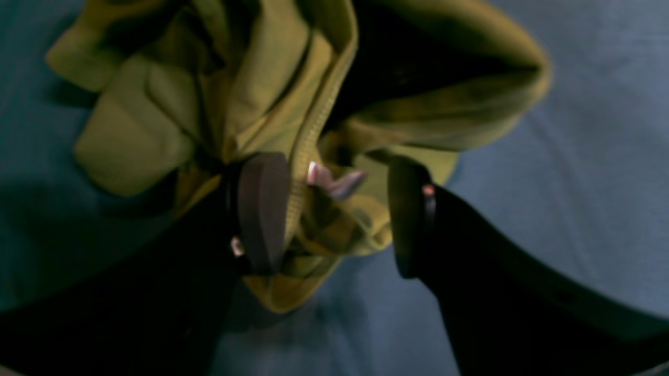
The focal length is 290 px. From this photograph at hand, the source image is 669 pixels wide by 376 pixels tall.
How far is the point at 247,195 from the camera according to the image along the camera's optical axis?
3.20 inches

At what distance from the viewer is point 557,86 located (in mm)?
160

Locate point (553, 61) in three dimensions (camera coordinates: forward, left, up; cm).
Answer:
(16.3, -12.6, 7.3)

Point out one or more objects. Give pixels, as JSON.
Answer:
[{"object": "small white label", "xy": [332, 179]}, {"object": "t-shirt", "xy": [292, 78]}]

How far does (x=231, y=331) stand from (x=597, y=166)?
21.2cm

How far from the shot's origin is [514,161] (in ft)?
0.509

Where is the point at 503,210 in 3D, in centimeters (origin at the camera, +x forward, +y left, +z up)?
(15.0, -8.9, -1.1)

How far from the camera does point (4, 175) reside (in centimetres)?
18.1

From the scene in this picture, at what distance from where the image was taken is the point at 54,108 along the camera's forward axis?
0.188 metres

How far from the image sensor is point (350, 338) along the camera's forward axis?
146 mm

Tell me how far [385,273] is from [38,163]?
0.228 m

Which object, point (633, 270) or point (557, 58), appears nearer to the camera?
point (633, 270)

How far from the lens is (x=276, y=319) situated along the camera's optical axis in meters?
0.151

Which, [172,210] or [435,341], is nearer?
[435,341]

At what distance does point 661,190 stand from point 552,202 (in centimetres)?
5.4

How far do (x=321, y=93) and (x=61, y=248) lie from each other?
0.607ft

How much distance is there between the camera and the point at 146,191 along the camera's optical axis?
17.3cm
